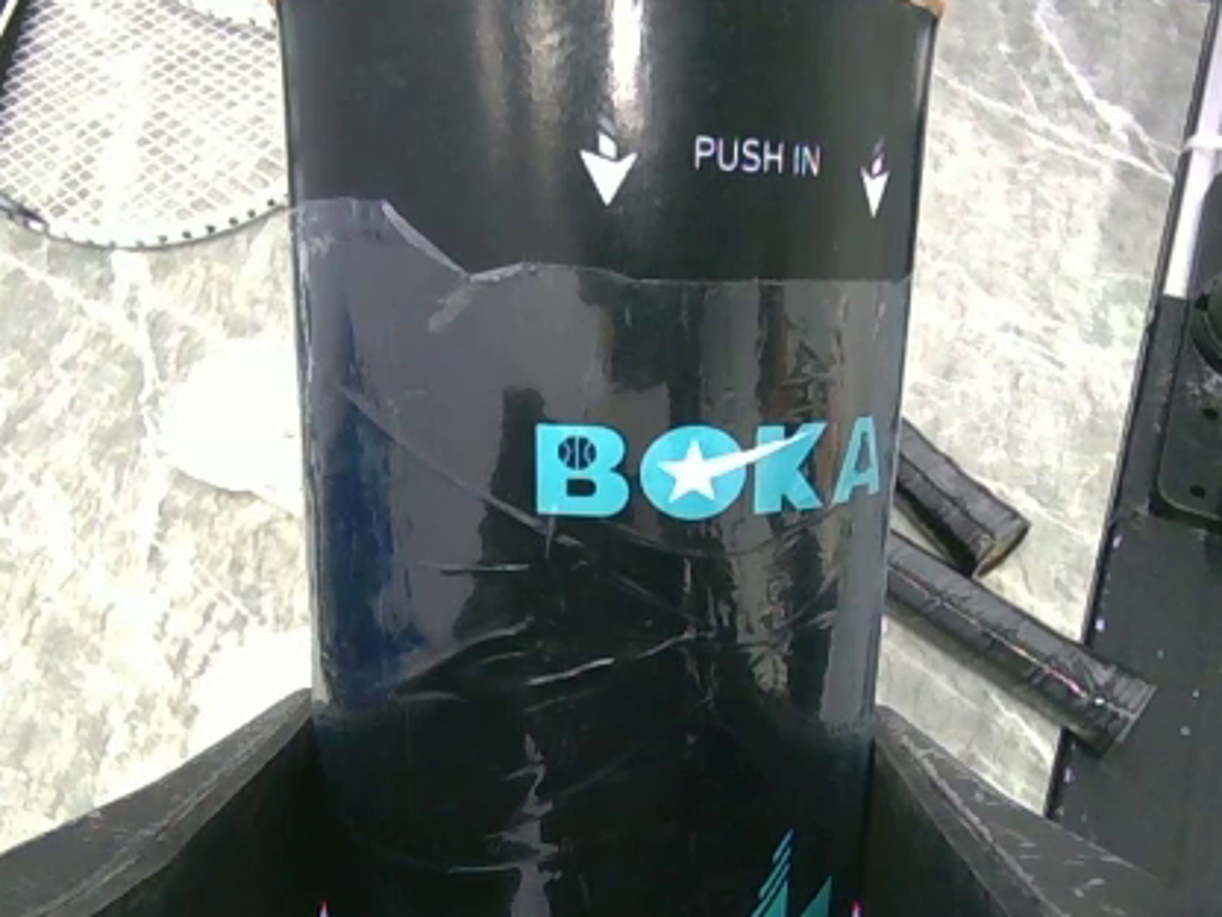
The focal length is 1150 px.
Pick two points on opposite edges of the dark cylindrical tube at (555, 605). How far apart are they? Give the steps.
Physical size ~ 5.8 cm
Endpoints: (315, 605), (882, 605)
Size in the image = 882 - 315 = 567 px
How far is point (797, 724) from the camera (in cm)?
11.0
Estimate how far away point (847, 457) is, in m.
0.107
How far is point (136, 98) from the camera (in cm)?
56.1
